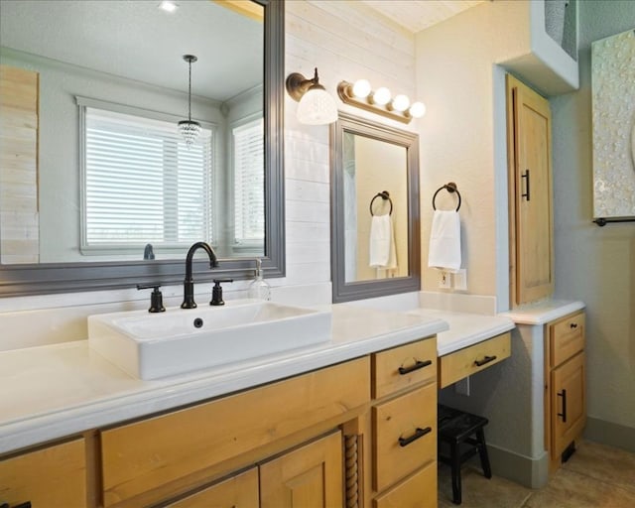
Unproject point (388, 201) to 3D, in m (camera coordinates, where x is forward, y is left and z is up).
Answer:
(2.18, -0.37, 0.28)

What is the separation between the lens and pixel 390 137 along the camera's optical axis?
2158mm

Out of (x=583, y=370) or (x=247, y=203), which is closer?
(x=247, y=203)

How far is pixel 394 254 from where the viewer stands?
219cm

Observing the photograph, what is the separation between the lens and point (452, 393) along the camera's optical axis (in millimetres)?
2154

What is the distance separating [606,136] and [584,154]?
144 mm

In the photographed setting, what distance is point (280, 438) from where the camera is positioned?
0.95m

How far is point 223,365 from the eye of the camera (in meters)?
0.90

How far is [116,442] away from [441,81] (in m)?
2.21

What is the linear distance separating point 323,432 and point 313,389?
0.54 ft

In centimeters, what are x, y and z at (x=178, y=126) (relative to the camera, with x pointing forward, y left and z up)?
(145, 49, 45)

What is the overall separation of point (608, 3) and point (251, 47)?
79.2 inches

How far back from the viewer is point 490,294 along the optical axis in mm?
2027

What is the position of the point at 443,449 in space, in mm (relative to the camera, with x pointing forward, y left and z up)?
(2109, -642, -1002)

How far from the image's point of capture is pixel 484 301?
80.2 inches

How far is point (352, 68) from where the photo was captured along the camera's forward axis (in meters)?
2.01

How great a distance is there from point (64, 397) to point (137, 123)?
930 millimetres

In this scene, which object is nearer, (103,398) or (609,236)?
(103,398)

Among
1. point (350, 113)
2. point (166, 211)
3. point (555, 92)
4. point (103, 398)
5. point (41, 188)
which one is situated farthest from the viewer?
point (555, 92)

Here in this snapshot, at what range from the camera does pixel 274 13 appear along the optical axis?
167 cm

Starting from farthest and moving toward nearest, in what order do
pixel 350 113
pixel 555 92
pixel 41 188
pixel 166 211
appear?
pixel 555 92 → pixel 350 113 → pixel 166 211 → pixel 41 188

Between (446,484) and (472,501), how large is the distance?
15 cm

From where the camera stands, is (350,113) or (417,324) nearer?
(417,324)
